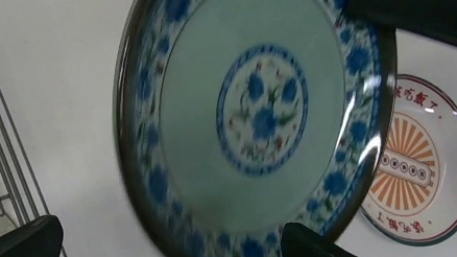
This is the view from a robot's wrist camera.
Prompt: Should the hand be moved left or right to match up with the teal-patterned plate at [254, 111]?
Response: Confirmed: right.

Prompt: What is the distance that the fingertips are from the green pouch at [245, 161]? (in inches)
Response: I'd need a view that shows the green pouch, and this one doesn't.

